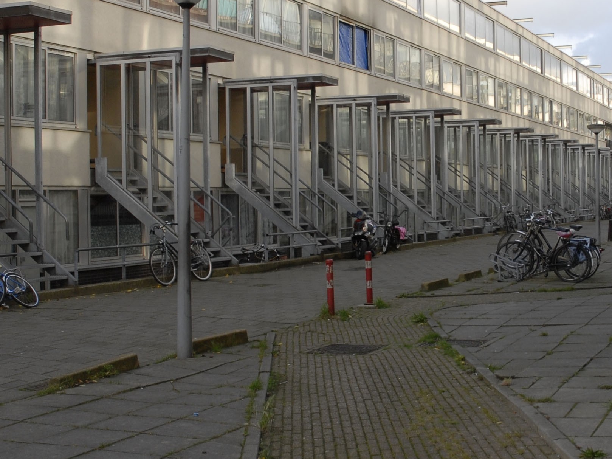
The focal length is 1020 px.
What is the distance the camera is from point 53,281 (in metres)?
18.2

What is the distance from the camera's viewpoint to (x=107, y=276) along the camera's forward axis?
816 inches

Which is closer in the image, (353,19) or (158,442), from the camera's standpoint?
(158,442)

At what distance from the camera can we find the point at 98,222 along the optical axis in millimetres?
21015

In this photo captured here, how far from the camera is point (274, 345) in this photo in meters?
11.4

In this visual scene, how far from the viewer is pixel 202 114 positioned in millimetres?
24829

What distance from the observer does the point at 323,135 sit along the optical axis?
3136 centimetres

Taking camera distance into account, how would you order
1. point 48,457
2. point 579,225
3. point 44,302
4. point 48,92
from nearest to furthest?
point 48,457 → point 44,302 → point 48,92 → point 579,225

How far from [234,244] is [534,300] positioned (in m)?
11.9

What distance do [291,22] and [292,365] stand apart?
19.9 metres

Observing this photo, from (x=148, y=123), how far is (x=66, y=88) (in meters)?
2.04

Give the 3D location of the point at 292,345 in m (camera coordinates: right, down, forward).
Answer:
(-0.14, 1.30, 11.47)

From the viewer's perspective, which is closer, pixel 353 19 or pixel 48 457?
pixel 48 457

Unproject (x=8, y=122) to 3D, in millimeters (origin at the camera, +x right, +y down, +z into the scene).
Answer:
(-5080, -1847, 17973)

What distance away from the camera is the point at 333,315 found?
14.0 metres

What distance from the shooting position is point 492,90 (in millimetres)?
48344

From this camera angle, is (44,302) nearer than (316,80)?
Yes

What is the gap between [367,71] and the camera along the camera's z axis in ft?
111

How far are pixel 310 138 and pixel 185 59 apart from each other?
706 inches

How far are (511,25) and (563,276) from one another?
36.6 meters

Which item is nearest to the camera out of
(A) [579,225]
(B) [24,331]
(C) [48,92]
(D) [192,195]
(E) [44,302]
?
(B) [24,331]

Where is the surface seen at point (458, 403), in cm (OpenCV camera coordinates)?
(120, 137, 795)

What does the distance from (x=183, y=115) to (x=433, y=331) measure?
3.89m
